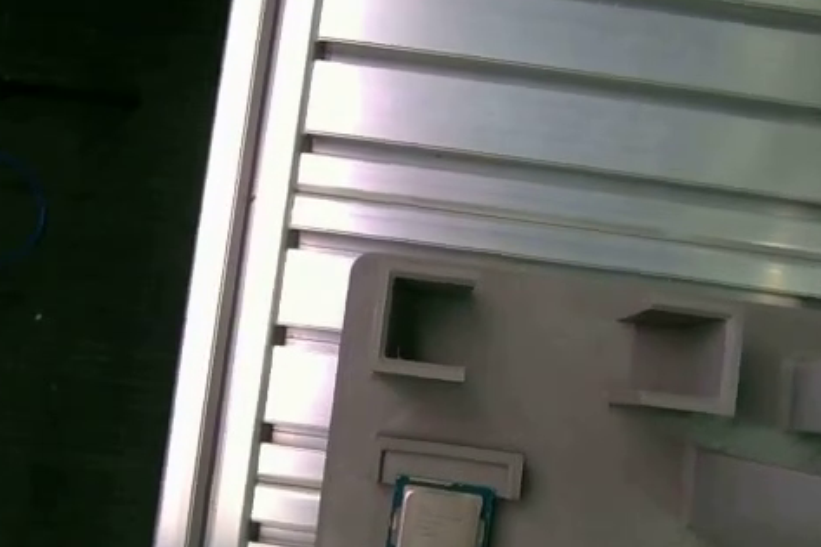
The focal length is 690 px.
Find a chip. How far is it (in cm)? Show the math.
Pixel: (440, 532)
Edges: (391, 523), (489, 537)
Size in pixels = sqrt((489 - 391)^2 + (537 - 523)^2) = 99 px
Real size ≈ 3.7 cm
Distance = focal length * real size / size in pixels = 690 * 3.7 / 99 = 25.8 cm
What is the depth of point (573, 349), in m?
0.28
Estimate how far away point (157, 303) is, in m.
1.14
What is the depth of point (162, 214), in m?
1.15
